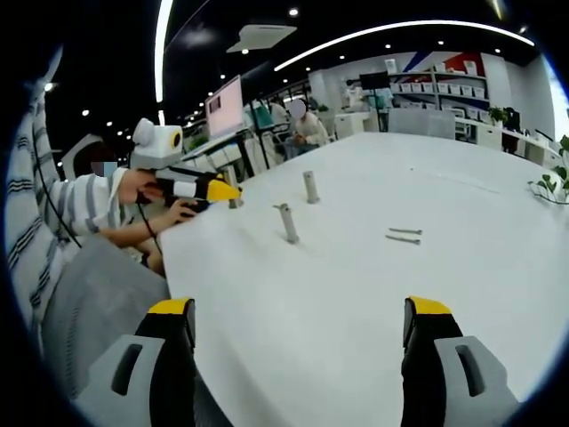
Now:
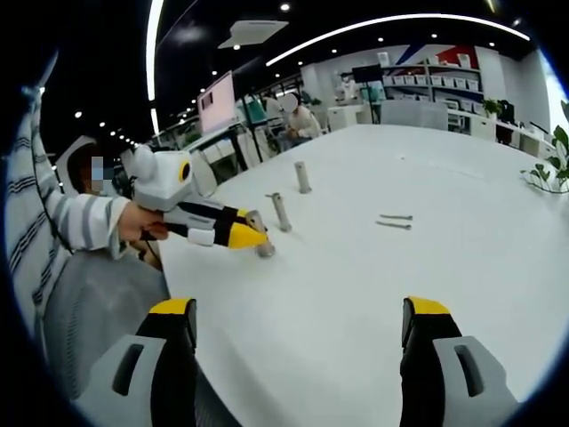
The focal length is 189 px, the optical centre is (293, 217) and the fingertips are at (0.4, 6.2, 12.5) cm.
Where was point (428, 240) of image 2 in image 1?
[436, 252]
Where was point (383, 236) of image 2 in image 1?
[390, 249]
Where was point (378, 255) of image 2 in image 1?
[386, 270]
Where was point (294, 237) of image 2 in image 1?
[301, 248]
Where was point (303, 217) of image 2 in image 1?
[311, 228]
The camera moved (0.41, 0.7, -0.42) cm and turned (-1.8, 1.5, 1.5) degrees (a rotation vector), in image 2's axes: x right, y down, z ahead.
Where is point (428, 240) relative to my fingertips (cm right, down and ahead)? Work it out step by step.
In image 1: (436, 252)
Lens distortion: too large to triangulate
Estimated depth ~ 20.1 cm
Right of the camera ~ 17.6 cm
Down from the camera ~ 3.0 cm
Offset = (right, down, depth) - fingertips = (17.6, 3.0, 20.1) - (0.4, 6.2, 12.5) = (17.2, -3.2, 7.6) cm
Would the fingertips close on that exact spot? no
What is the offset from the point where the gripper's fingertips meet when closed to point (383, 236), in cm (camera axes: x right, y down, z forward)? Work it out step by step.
In image 1: (390, 249)
Lens distortion: small
Without the rotation = (390, 249) rotated by (1.8, -1.5, -1.5) degrees = (384, 240)
Shift in y = 240 - 236 = 4 px, too small to triangulate
Estimated depth ~ 23.3 cm
Right of the camera ~ 12.0 cm
Down from the camera ~ 2.6 cm
Offset = (right, down, depth) - fingertips = (12.0, 2.6, 23.3) - (0.4, 6.2, 12.5) = (11.6, -3.6, 10.8) cm
Would the fingertips close on that exact spot? no
